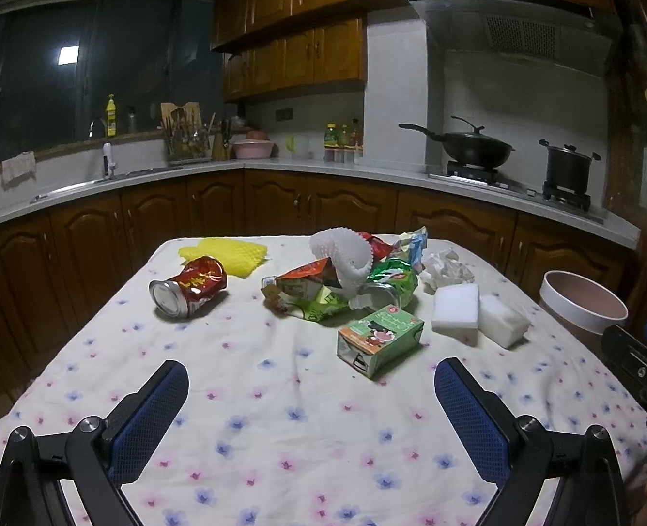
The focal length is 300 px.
**Check which of the surface at (364, 330) and the surface at (473, 290) is farther from the camera.**
The surface at (473, 290).

**So how far is the surface at (364, 330) from the surface at (164, 187) (millimetres)?**
1310mm.

**Tell me if the surface at (449, 104) is nearer to the camera than 3000mm. Return a boolean.**
True

**Tell me which of the surface at (164, 187) and the surface at (496, 350) is more distant from the lens.**
The surface at (164, 187).

